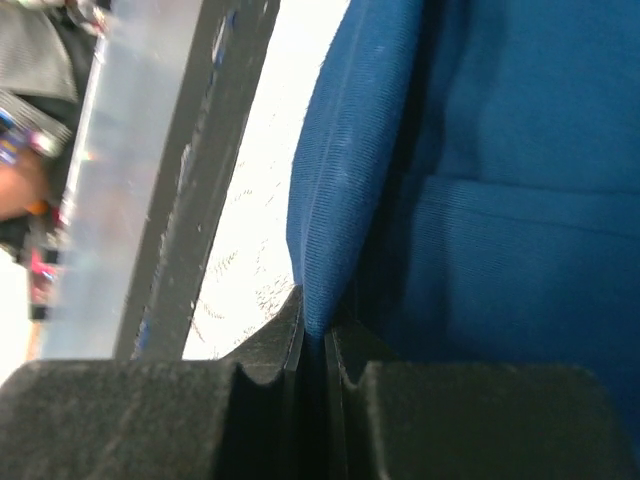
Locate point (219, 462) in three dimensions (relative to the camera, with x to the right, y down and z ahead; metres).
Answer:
(-0.010, 0.021, 0.037)

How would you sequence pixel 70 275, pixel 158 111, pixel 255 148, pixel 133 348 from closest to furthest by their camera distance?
pixel 255 148 < pixel 133 348 < pixel 158 111 < pixel 70 275

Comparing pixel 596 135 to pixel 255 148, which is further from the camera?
pixel 255 148

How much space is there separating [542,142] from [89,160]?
625mm

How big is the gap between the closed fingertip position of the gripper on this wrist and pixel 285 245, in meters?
0.045

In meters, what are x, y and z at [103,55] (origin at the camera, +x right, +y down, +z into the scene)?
(-0.333, -0.290, 0.597)

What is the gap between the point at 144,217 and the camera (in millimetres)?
345

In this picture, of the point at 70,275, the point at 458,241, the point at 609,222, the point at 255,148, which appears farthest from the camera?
the point at 70,275

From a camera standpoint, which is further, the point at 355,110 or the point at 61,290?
the point at 61,290

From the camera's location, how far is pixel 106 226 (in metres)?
0.447

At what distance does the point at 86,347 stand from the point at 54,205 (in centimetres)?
46.3

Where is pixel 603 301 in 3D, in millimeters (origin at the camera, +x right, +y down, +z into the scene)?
(63, 13, 86)

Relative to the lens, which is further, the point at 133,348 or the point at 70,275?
the point at 70,275

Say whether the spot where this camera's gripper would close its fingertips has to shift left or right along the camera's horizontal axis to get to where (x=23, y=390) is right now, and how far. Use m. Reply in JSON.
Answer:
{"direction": "left", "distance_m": 0.024}

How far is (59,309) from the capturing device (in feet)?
1.979

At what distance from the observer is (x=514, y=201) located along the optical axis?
0.103 metres

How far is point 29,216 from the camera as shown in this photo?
2.690 ft

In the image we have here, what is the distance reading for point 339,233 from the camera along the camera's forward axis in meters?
0.099

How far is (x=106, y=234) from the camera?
44.2cm

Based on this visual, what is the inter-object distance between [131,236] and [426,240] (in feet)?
1.075

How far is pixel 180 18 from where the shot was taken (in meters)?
0.344

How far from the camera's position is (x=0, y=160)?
0.710 meters

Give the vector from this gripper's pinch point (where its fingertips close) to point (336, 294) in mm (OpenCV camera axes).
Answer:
(5, -6, -49)

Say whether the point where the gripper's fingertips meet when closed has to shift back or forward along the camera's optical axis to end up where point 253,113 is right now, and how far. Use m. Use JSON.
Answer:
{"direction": "forward", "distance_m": 0.075}

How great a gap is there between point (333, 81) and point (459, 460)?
118mm

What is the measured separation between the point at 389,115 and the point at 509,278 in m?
0.052
